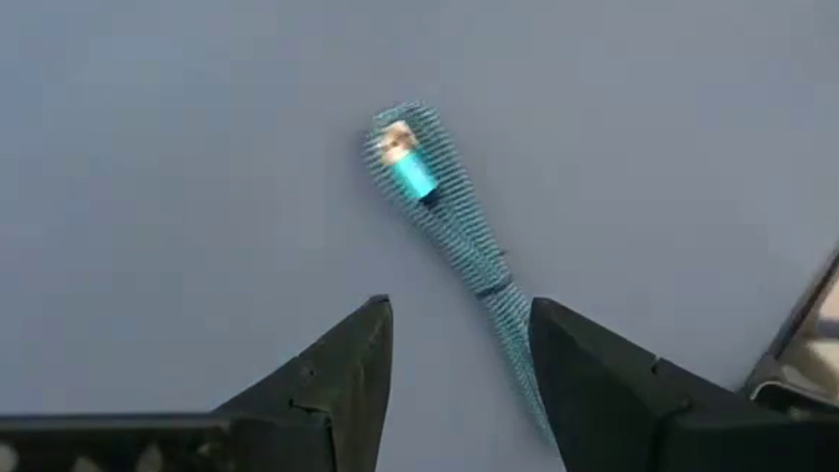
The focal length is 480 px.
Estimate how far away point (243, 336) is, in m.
0.16
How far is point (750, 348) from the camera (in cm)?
27.7
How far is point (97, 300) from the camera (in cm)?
14.4
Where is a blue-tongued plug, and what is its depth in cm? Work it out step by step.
Location: (402, 158)
Endpoints: (387, 127), (424, 200)
Size in pixels = √((424 - 387)² + (200 - 127)²) = 82 px
Real size ≈ 3.1 cm
Depth = focal length × real size / size in pixels = 480 × 3.1 / 82 = 18.1 cm
